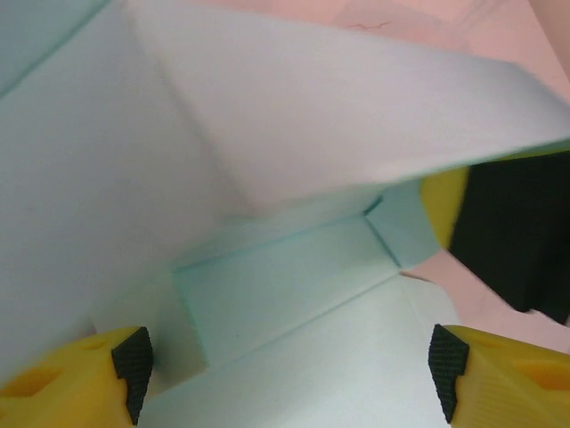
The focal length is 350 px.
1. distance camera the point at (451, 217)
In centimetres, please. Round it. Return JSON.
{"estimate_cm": 14}
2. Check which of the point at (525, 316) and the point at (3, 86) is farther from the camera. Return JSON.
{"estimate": "point at (525, 316)"}
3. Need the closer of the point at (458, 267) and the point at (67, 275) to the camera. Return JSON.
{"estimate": "point at (67, 275)"}
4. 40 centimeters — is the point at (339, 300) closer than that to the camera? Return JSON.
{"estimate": true}
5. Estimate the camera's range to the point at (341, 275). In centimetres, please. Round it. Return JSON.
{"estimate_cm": 18}
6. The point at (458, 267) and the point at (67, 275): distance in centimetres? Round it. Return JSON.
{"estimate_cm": 22}
